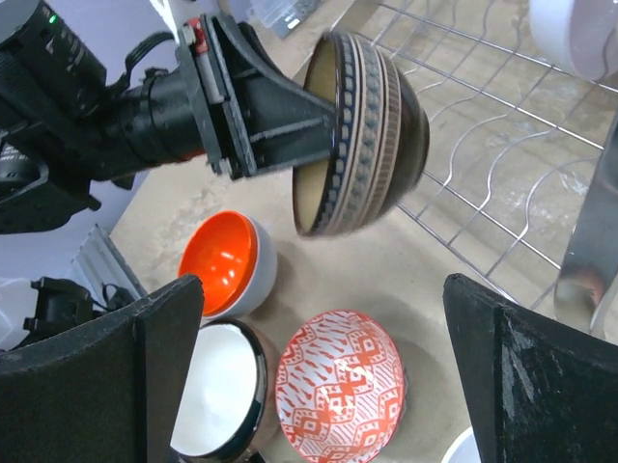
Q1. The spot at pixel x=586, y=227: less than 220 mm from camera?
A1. yes

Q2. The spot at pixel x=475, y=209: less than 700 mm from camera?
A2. yes

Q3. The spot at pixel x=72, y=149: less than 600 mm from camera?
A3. yes

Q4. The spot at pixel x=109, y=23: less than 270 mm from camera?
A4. no

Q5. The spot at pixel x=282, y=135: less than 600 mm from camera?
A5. yes

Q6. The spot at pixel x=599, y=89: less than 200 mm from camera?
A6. no

